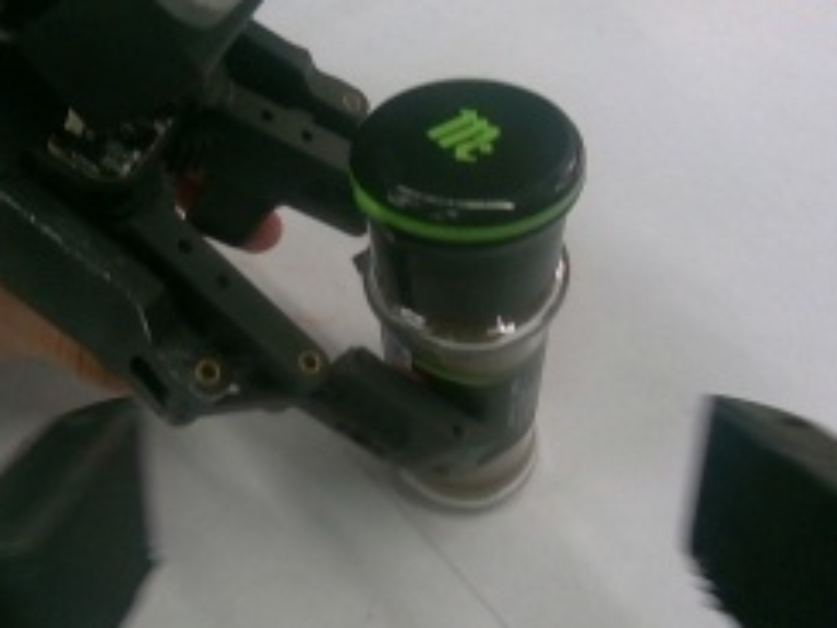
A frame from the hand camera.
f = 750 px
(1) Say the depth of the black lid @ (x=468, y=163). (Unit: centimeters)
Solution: 12.5 centimeters.
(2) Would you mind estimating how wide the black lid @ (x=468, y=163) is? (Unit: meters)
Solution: 0.039 meters.
